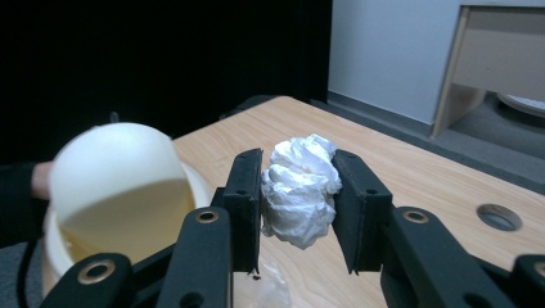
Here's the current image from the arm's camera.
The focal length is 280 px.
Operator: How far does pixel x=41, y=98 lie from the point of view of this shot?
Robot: Around 35.9 inches.
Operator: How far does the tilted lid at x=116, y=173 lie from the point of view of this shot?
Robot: Around 7.8 inches.
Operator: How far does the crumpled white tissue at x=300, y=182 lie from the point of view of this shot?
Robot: Around 3.5 inches.
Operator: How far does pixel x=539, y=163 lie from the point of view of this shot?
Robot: Around 49.2 inches.
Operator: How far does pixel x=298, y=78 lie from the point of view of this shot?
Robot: Around 63.7 inches.
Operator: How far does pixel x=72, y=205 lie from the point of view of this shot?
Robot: Around 7.6 inches.
